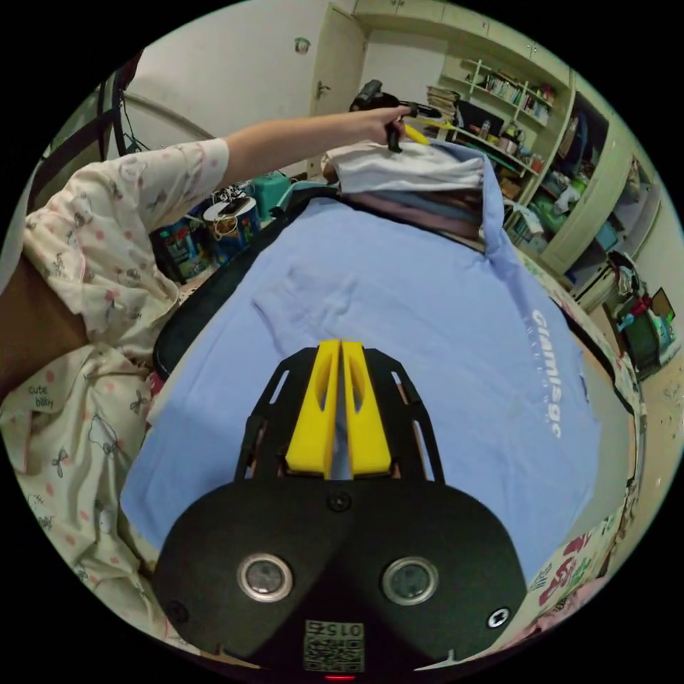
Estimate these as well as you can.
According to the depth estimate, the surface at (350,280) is 40.4 centimetres from the camera.
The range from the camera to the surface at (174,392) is 25.5 centimetres.
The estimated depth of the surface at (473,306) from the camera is 43.2 centimetres.
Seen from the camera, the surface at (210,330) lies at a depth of 31.2 centimetres.
